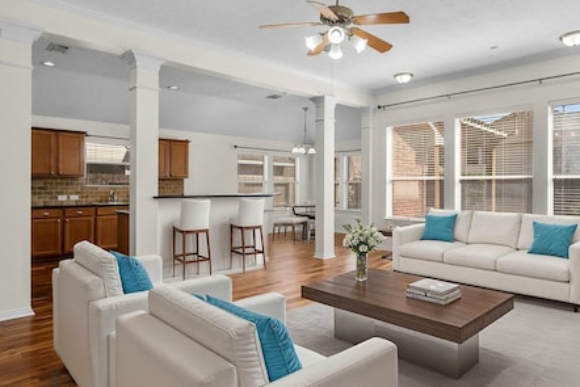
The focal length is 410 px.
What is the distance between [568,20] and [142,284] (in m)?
4.69

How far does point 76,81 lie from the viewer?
6749mm

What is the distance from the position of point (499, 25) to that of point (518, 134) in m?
1.91

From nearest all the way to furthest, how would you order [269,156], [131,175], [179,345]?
1. [179,345]
2. [131,175]
3. [269,156]

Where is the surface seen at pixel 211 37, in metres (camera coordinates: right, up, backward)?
(-0.89, 1.82, -4.88)

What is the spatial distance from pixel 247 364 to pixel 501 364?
216cm

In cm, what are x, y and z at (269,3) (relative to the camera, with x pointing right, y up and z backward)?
(-18, 181, -391)

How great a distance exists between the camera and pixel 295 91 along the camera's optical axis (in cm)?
620

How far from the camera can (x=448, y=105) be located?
6.32m

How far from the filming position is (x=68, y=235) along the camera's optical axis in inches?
285

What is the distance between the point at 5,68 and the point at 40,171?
365 centimetres

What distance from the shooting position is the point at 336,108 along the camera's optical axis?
27.8 feet

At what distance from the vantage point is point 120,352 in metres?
1.83

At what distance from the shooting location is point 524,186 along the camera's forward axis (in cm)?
550

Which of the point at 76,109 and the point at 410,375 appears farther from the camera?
the point at 76,109

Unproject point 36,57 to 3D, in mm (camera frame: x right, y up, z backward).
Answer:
(-3266, 1777, -5675)

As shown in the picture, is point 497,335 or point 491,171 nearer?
point 497,335

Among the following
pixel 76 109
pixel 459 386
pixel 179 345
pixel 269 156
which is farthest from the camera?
pixel 269 156

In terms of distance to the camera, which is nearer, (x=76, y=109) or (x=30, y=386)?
(x=30, y=386)

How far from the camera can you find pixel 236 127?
924cm

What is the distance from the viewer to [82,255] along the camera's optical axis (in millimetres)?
2828

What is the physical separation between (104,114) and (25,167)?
406cm

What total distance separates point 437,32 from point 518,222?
8.02ft
